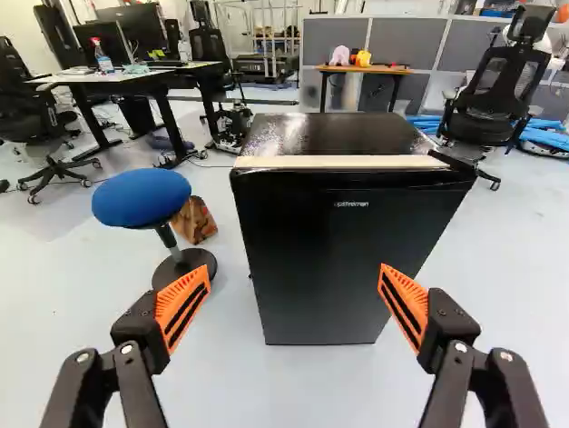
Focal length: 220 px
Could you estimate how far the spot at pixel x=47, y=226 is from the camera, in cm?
155.5 centimeters

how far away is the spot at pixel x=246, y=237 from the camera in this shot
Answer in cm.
49.5 centimeters

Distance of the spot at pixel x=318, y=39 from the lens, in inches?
105.6 inches

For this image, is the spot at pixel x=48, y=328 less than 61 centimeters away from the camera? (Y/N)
N

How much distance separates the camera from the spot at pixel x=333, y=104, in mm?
3151 millimeters

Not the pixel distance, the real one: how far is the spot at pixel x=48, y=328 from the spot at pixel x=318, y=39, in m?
3.483 meters

